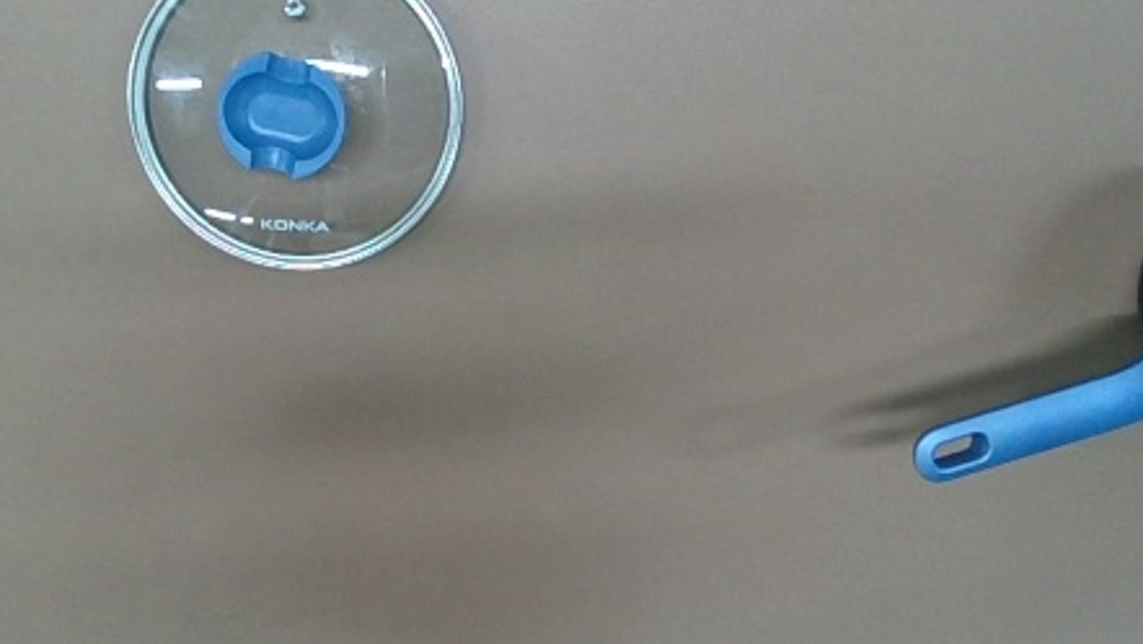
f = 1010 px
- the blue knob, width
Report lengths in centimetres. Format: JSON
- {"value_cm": 6.2}
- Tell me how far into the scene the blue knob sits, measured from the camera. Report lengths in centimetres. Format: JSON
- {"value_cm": 48.7}
